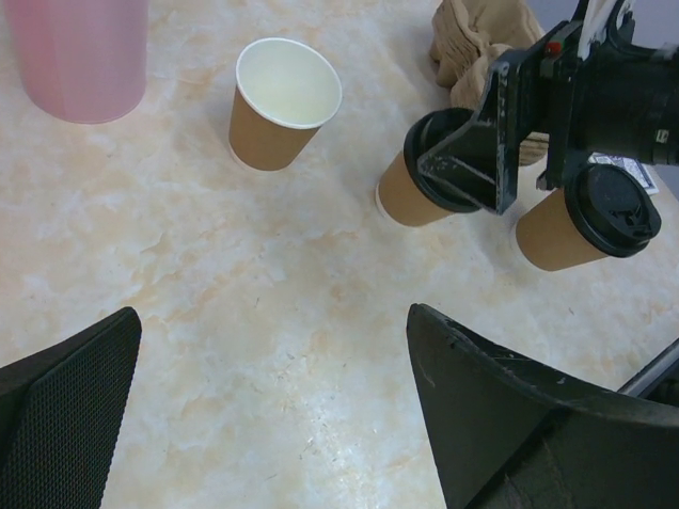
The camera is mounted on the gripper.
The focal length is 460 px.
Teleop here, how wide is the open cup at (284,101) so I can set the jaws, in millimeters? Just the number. 83
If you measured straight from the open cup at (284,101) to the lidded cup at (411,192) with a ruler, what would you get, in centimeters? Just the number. 13.9
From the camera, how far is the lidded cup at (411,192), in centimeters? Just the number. 39.2
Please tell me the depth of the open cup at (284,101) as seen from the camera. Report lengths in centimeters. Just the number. 41.6
